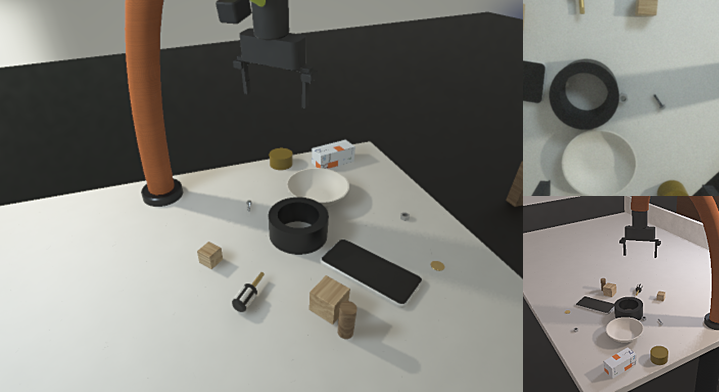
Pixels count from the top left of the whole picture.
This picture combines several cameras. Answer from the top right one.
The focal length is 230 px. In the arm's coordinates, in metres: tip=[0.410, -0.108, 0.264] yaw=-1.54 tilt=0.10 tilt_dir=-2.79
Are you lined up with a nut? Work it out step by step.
Nut: pixel (624, 100)
Going straight down, the gripper lands at: (614, 101)
Gap right in the image: about 0.021 m
Gap up in the image: about -0.011 m
Image right, in the arm's axes = (cos(yaw), sin(yaw)) = (cos(-1.54), sin(-1.54)) = (0.031, -1.000)
Image up, in the arm's axes = (-sin(yaw), cos(yaw)) = (1.000, 0.031)
Move = gap right * image right + gap up * image up = 0.021 * (0.031, -1.000) + (-0.011) * (1.000, 0.031) = (-0.010, -0.021) m
New position = tip + move = (0.410, -0.108) + (-0.010, -0.021) = (0.400, -0.129) m
Distance to move = sqrt((-0.010)^2 + (-0.021)^2) = 0.023 m
Lined up (within 0.02 m)? 0.023 >= 0.02, so no
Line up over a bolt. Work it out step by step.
Bolt: pixel (659, 101)
Going straight down, the gripper lands at: (614, 101)
Gap right in the image: about 0.081 m
Gap up in the image: about -0.012 m
Image right, in the arm's axes = (cos(yaw), sin(yaw)) = (cos(-1.54), sin(-1.54)) = (0.031, -1.000)
Image up, in the arm's axes = (-sin(yaw), cos(yaw)) = (1.000, 0.031)
Move = gap right * image right + gap up * image up = 0.081 * (0.031, -1.000) + (-0.012) * (1.000, 0.031) = (-0.009, -0.081) m
New position = tip + move = (0.410, -0.108) + (-0.009, -0.081) = (0.401, -0.189) m
Distance to move = sqrt((-0.009)^2 + (-0.081)^2) = 0.081 m
Already lined up (within 0.02 m)? 0.081 >= 0.02, so no
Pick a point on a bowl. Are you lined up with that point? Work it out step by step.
Bowl: pixel (599, 163)
Going straight down, the gripper lands at: (614, 101)
Gap right in the image: about -0.024 m
Gap up in the image: about -0.135 m
Image right, in the arm's axes = (cos(yaw), sin(yaw)) = (cos(-1.54), sin(-1.54)) = (0.031, -1.000)
Image up, in the arm's axes = (-sin(yaw), cos(yaw)) = (1.000, 0.031)
Move = gap right * image right + gap up * image up = -0.024 * (0.031, -1.000) + (-0.135) * (1.000, 0.031) = (-0.136, 0.020) m
New position = tip + move = (0.410, -0.108) + (-0.136, 0.020) = (0.274, -0.088) m
Distance to move = sqrt((-0.136)^2 + 0.020^2) = 0.137 m
Lined up (within 0.02 m)? 0.137 >= 0.02, so no
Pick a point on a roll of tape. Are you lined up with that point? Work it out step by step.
Roll of tape: pixel (577, 114)
Going straight down, the gripper lands at: (614, 101)
Gap right in the image: about -0.061 m
Gap up in the image: about -0.028 m
Image right, in the arm's axes = (cos(yaw), sin(yaw)) = (cos(-1.54), sin(-1.54)) = (0.031, -1.000)
Image up, in the arm's axes = (-sin(yaw), cos(yaw)) = (1.000, 0.031)
Move = gap right * image right + gap up * image up = -0.061 * (0.031, -1.000) + (-0.028) * (1.000, 0.031) = (-0.030, 0.060) m
New position = tip + move = (0.410, -0.108) + (-0.030, 0.060) = (0.380, -0.048) m
Distance to move = sqrt((-0.030)^2 + 0.060^2) = 0.067 m
Lined up (within 0.02 m)? 0.067 >= 0.02, so no
